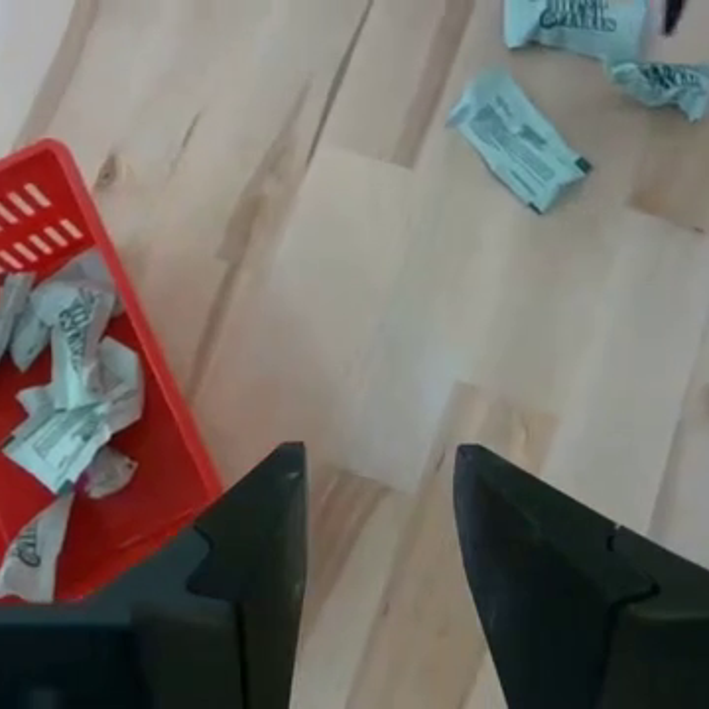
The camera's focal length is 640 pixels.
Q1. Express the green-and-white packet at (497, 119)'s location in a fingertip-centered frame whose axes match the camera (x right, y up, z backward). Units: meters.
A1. (0.063, 0.121, -0.158)

